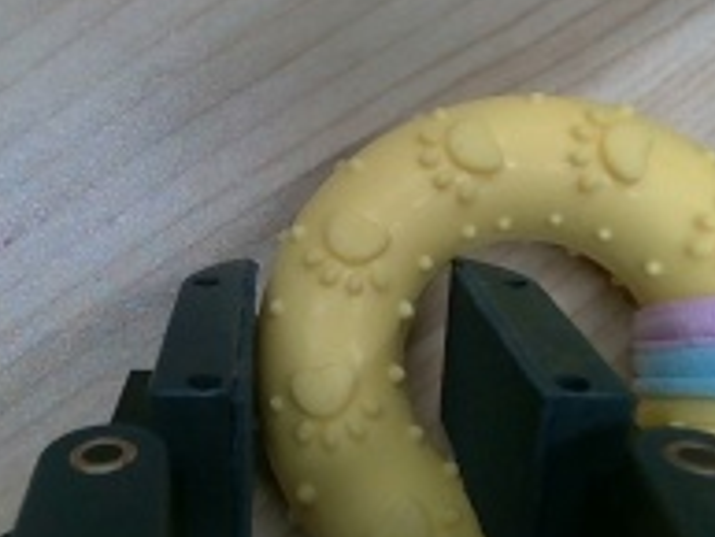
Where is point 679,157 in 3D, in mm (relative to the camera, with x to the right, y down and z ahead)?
(34, -12, 89)

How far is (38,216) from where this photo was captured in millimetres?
114

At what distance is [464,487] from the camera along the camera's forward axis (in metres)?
0.088

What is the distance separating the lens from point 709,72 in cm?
12.7

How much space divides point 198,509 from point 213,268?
40 mm

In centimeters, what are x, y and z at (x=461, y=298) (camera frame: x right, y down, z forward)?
(1.1, 0.3, 9.0)

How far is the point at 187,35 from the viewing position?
121 mm

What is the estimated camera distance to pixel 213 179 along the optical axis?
118mm

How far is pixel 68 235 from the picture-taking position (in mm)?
114

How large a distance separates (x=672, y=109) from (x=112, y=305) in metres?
0.088

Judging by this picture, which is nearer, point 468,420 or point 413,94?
point 468,420

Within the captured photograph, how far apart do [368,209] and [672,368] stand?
36 mm

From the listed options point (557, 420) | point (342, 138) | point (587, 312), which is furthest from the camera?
point (342, 138)

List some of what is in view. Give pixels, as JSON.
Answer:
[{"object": "yellow ring toy", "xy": [327, 342]}]

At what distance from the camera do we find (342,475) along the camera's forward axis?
8.2cm

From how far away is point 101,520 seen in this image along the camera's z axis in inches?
2.34

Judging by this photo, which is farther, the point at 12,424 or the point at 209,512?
the point at 12,424
